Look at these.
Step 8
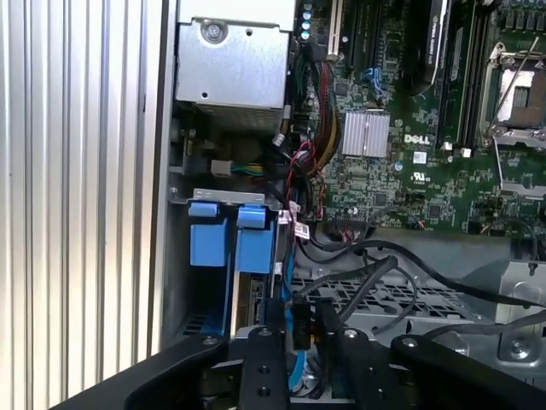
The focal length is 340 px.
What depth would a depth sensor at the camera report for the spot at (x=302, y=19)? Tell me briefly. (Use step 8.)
321 millimeters from the camera.

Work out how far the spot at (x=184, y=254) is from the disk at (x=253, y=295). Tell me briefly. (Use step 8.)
About 78 millimeters, straight-line.

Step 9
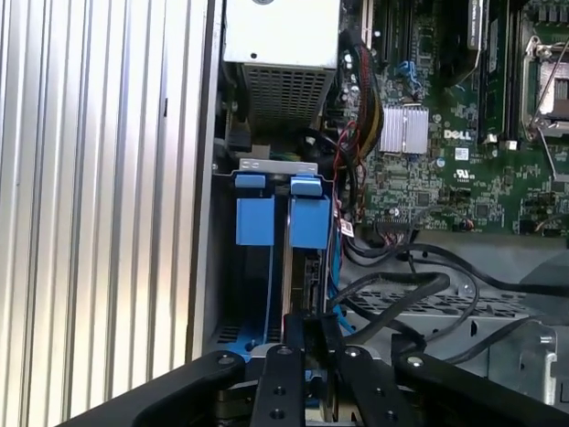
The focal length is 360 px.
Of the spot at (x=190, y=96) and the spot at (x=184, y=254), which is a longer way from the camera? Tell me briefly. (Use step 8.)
The spot at (x=184, y=254) lies farther out.

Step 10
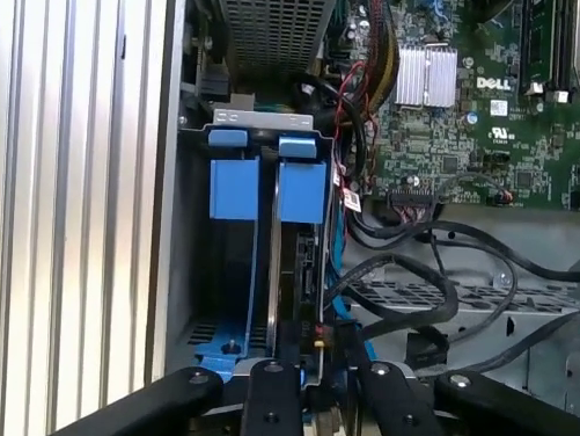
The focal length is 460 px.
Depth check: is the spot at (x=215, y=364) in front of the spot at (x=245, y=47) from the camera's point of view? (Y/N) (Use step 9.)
Y

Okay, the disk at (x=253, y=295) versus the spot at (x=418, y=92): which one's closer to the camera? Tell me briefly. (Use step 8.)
The disk at (x=253, y=295) is closest.

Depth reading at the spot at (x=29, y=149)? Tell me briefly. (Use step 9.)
I'd estimate 343 millimeters.

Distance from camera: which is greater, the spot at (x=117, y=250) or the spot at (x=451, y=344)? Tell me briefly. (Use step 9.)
Probably the spot at (x=117, y=250).

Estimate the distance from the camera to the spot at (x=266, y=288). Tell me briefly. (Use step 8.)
215 millimeters.

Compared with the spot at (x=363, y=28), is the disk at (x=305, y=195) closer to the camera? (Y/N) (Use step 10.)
Y

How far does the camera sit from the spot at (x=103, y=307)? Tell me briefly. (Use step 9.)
Its depth is about 340 millimeters.

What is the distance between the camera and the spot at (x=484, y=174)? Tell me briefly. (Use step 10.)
Looks like 340 millimeters.

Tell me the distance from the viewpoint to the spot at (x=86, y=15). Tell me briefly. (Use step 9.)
About 353 millimeters.

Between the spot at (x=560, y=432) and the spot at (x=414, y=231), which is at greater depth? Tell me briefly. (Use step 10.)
Farther: the spot at (x=414, y=231)

